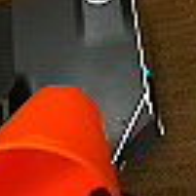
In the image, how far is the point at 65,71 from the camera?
17.80 inches

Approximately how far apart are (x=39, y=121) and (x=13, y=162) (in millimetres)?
30

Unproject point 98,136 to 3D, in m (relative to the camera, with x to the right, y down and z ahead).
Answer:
(0.000, 0.022, 0.156)

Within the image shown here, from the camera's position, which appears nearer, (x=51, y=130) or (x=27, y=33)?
(x=51, y=130)

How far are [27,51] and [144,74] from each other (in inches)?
8.34

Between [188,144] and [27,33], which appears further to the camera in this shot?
[188,144]

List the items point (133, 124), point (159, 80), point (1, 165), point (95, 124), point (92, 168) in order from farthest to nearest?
1. point (159, 80)
2. point (133, 124)
3. point (95, 124)
4. point (1, 165)
5. point (92, 168)

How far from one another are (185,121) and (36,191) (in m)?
0.60

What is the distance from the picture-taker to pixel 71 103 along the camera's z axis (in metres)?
0.18

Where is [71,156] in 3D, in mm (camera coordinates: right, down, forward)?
(-12, 25, 115)

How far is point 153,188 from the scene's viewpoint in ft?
2.33

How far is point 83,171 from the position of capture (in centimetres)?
16.6

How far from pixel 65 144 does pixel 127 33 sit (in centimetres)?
35.2

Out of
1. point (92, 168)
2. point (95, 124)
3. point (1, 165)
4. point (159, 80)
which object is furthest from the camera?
point (159, 80)

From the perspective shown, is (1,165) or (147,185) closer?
(1,165)

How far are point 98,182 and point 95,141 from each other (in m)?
0.03

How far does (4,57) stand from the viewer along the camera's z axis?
1.696ft

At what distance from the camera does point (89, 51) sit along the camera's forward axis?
17.72 inches

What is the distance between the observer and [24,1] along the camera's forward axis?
1.609 feet

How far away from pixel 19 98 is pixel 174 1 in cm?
45.4

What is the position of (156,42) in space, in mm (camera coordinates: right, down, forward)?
(135, -131, 631)

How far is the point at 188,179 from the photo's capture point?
702 millimetres

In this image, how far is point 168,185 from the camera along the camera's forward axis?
28.16 inches
